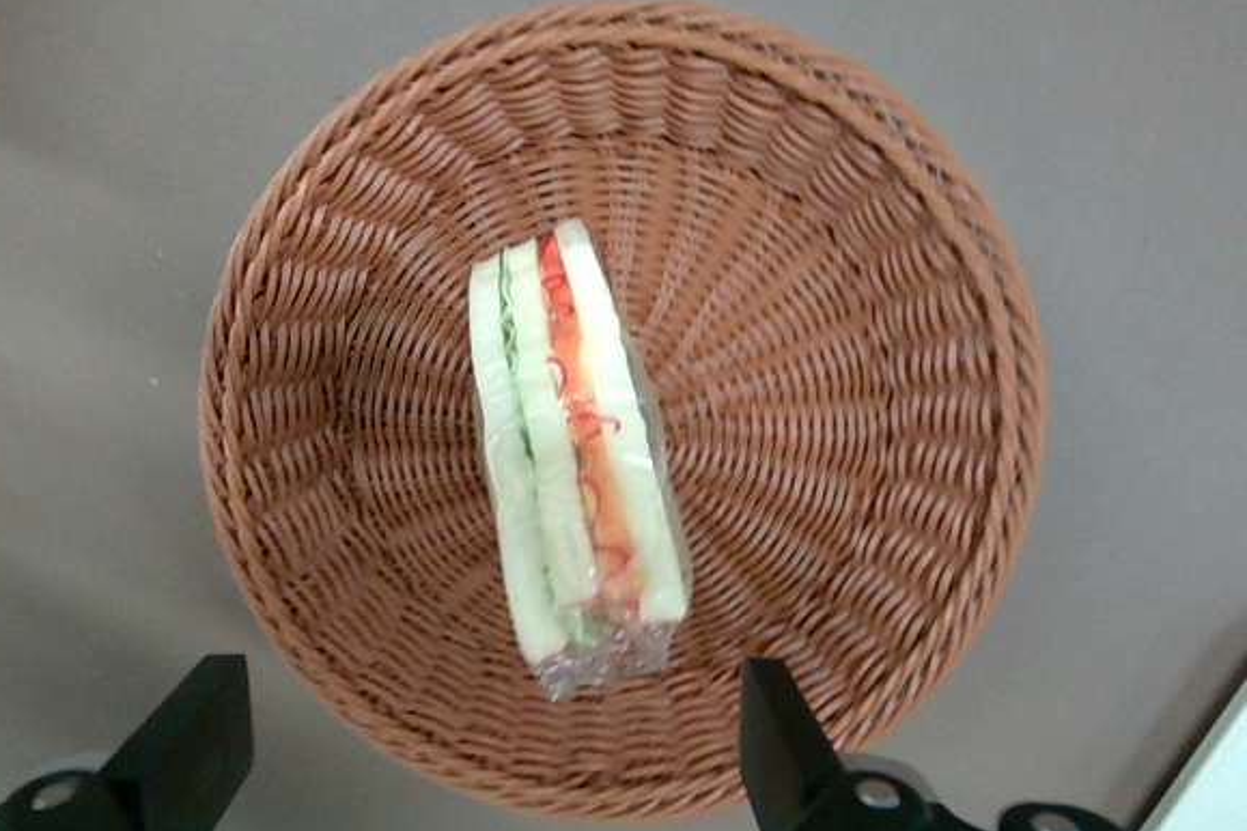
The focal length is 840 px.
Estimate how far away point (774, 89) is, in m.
0.27
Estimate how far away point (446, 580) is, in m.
0.34
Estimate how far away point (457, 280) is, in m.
0.32
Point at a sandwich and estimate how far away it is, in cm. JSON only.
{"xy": [576, 457], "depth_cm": 24.3}
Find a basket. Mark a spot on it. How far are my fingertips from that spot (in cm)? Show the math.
Where the fingertips would meet: at (501, 670), depth ≈ 16.3 cm
Basket: at (858, 308), depth ≈ 31.9 cm
Forward = object depth - fingertip depth = 31.9 - 16.3 = 15.6 cm
Right of the fingertips ≈ 12.5 cm
Down from the fingertips ≈ -8.8 cm
Distance = √(forward² + right² + down²) = √(15.6² + 12.5² + (-8.8)²) = 21.8 cm
